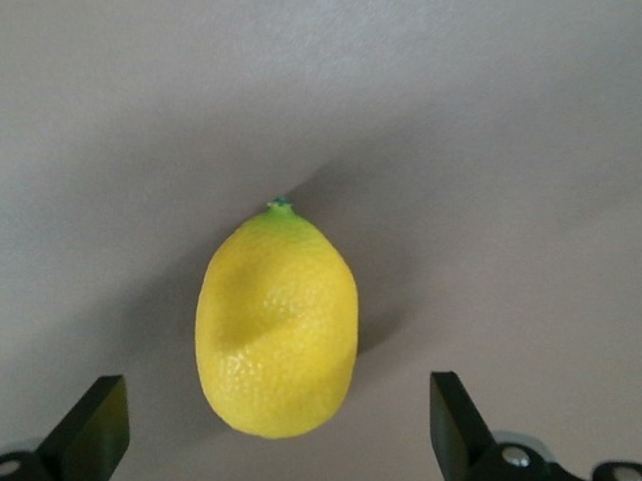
What distance lies between the lemon and the tips of the gripper? -> ~0.8 in.
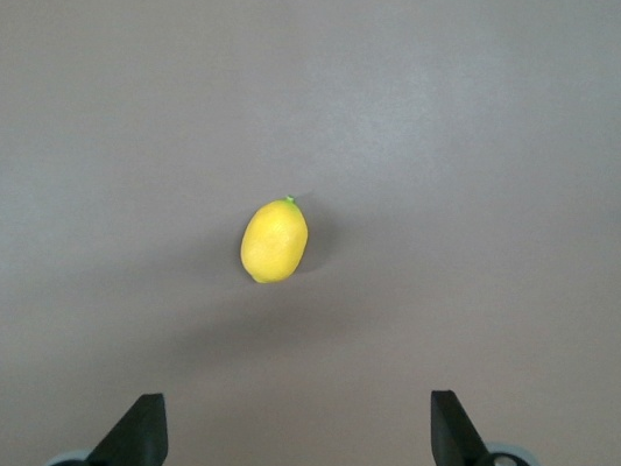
What distance lies between the lemon and the tips of the gripper? -> ~11.1 in.
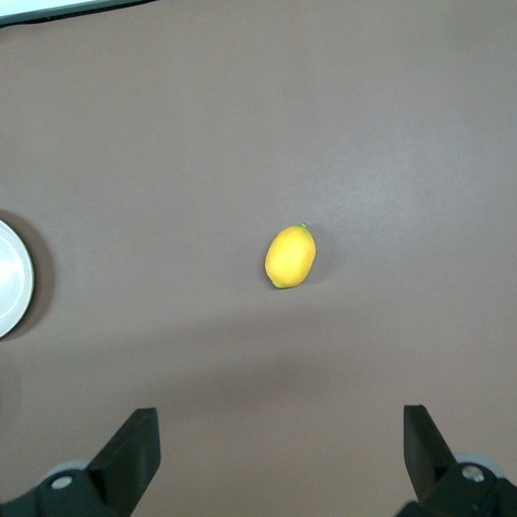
What distance lies between the lemon and the tips of the gripper? -> ~15.1 in.
